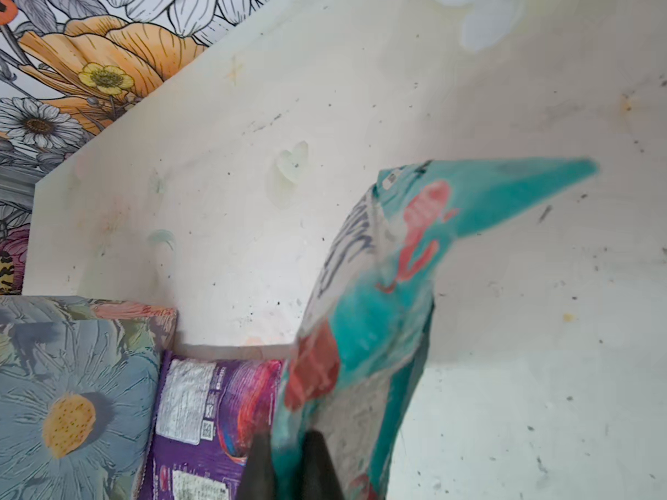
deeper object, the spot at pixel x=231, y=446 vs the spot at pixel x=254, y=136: spot at pixel x=254, y=136
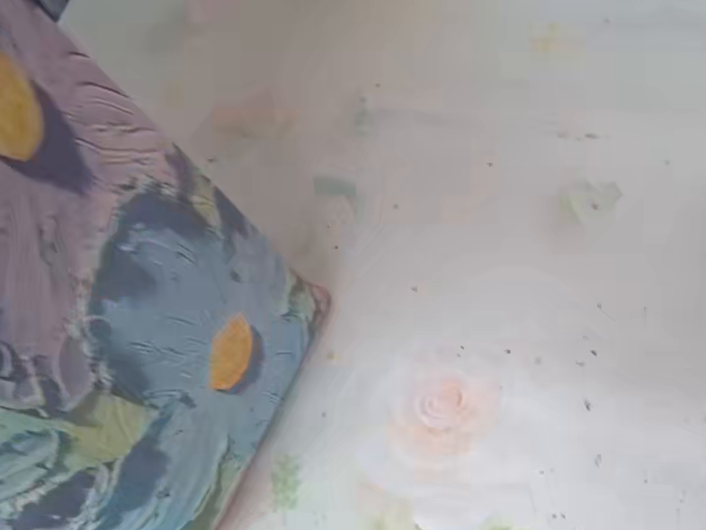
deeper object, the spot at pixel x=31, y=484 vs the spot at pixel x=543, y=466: spot at pixel x=543, y=466
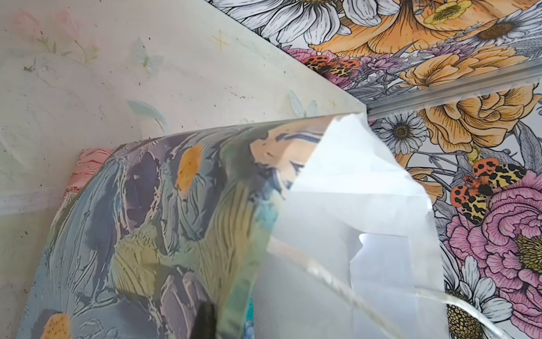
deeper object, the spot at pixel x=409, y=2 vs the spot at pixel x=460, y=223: spot at pixel x=460, y=223
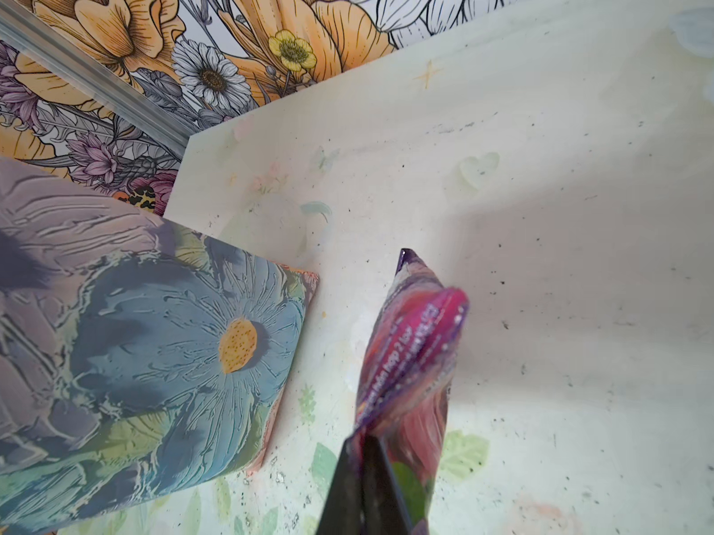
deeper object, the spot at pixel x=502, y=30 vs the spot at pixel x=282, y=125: spot at pixel x=282, y=125
